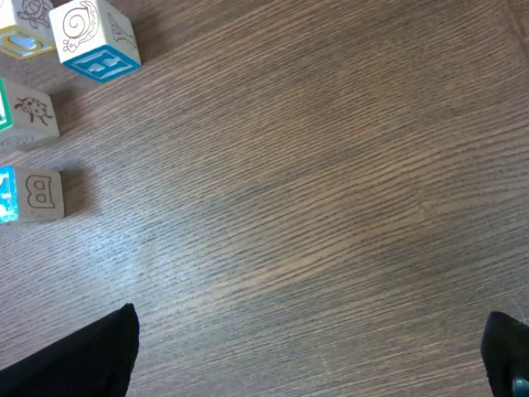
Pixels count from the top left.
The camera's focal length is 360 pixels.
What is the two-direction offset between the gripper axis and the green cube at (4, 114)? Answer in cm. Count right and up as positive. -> [-16.8, 3.2]
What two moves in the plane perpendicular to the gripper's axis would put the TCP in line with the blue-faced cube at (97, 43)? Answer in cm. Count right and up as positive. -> [-11.4, 6.7]
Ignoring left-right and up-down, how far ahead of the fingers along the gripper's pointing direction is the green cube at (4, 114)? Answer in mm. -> 122
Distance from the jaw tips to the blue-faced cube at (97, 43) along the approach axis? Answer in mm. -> 132
